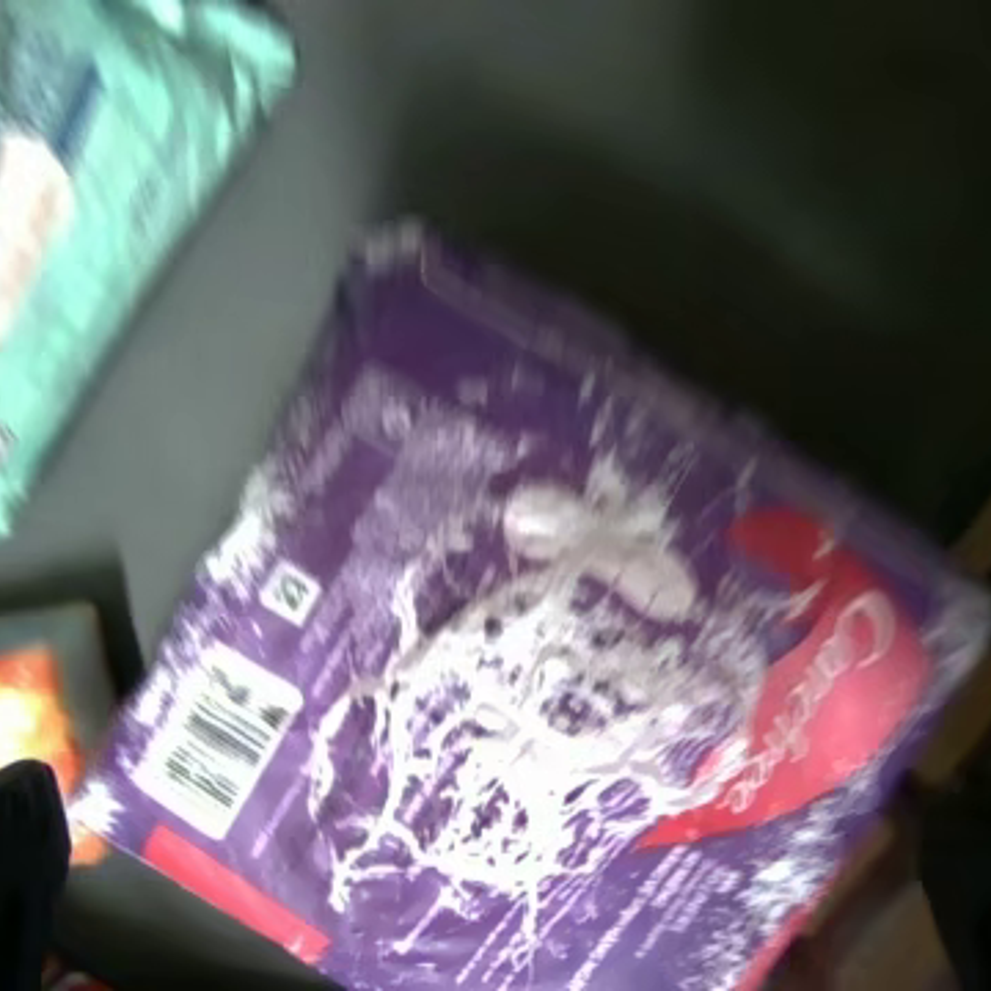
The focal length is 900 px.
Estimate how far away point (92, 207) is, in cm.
16.2
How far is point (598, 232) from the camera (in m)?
0.192
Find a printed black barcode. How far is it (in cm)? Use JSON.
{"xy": [235, 706], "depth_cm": 15.1}
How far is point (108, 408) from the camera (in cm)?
19.8
